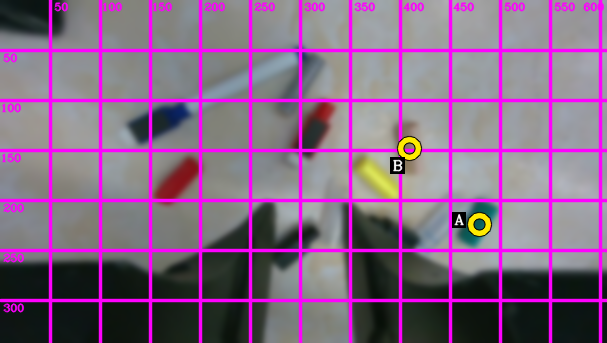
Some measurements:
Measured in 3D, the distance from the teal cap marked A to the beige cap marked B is 7.2 centimeters.
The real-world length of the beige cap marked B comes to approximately 3.1 centimeters.
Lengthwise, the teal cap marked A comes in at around 3.1 centimeters.
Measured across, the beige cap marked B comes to 1.3 centimeters.
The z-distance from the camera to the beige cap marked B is 18.2 centimeters.
